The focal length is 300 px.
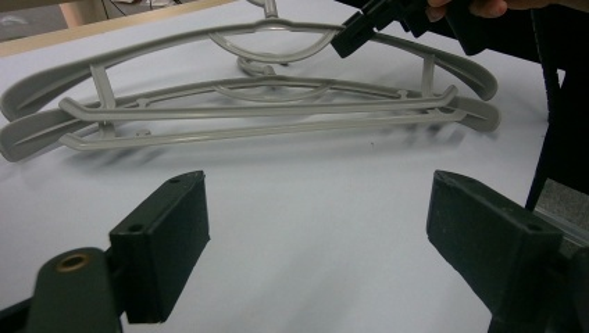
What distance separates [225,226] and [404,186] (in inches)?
5.83

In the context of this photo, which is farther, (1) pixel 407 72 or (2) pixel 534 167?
(1) pixel 407 72

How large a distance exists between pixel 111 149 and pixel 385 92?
26.5 centimetres

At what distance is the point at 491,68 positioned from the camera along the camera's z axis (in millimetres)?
438

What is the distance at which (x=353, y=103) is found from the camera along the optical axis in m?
0.282

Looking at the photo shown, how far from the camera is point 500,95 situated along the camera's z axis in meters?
0.384

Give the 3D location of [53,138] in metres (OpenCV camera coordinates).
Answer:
(-0.191, -0.023, 0.237)

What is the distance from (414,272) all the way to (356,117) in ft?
0.538

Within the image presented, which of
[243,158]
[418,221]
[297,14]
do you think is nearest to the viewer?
[418,221]

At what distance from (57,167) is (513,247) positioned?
27.5 centimetres

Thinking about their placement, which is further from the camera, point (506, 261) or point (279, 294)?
point (279, 294)

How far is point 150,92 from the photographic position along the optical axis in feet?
0.902

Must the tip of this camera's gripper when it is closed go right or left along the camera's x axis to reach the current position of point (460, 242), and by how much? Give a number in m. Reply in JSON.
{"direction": "right", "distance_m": 0.038}

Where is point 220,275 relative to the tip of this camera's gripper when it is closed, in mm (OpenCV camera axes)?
(-54, 58, 66)

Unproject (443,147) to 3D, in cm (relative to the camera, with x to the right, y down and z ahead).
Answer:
(14.6, -1.8, 29.4)

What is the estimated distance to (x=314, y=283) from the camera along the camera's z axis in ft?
0.598

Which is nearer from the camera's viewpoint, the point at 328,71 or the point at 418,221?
the point at 418,221

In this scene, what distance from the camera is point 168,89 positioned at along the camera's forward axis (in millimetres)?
282

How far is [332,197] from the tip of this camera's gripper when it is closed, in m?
0.123

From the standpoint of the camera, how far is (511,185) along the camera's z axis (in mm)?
266

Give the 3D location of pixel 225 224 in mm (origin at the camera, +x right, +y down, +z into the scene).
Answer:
(-47, 39, 205)

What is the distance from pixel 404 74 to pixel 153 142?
32.2 centimetres

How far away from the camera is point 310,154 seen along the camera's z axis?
266 millimetres

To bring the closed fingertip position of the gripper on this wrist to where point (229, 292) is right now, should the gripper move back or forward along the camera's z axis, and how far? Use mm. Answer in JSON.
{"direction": "forward", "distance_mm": 59}

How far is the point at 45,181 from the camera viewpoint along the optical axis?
21.3 centimetres

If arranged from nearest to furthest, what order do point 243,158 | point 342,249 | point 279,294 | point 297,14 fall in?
point 279,294 → point 342,249 → point 243,158 → point 297,14

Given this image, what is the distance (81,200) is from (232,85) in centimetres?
16.7
